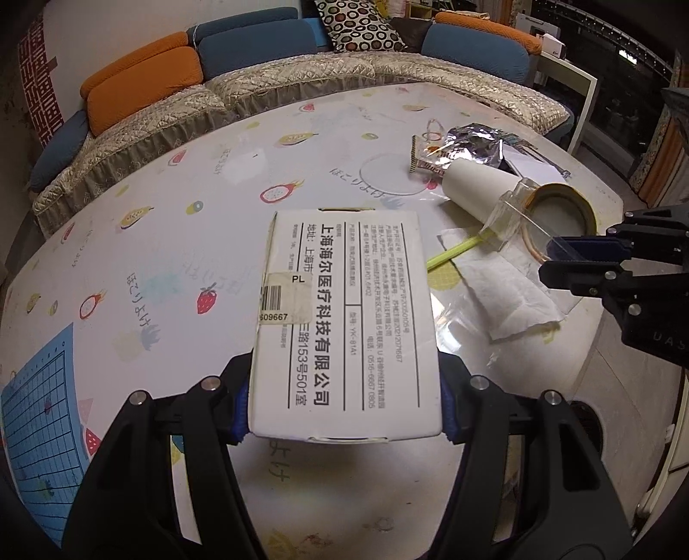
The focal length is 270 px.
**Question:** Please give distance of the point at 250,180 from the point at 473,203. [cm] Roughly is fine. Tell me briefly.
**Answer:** roughly 28 cm

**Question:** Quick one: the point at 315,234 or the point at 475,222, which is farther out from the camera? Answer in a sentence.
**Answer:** The point at 475,222 is the more distant one.

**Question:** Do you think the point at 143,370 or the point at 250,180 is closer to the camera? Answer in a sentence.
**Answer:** The point at 143,370 is closer to the camera.

